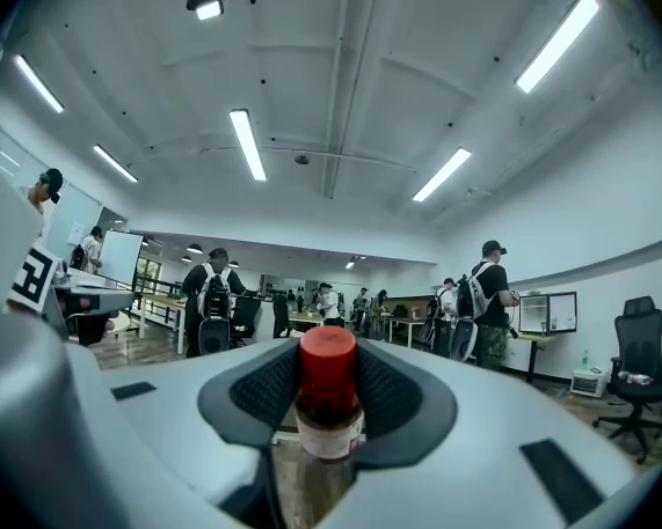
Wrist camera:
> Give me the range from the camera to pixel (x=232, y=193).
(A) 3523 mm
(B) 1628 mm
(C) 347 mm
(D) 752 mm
A
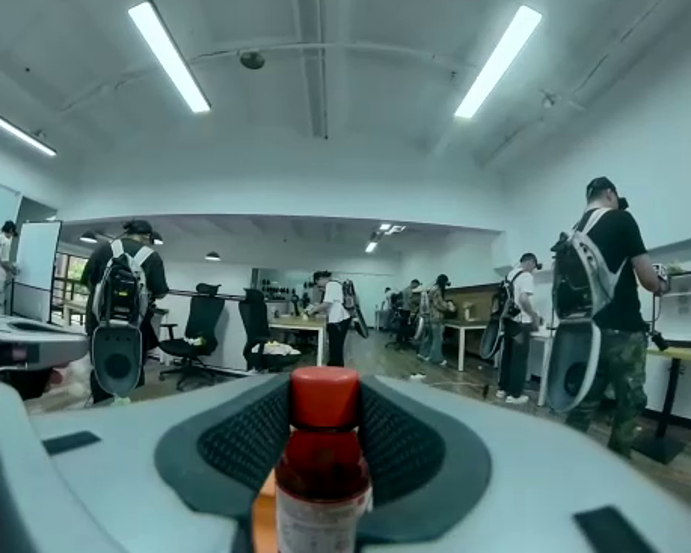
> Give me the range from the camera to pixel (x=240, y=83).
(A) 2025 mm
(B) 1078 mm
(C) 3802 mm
A
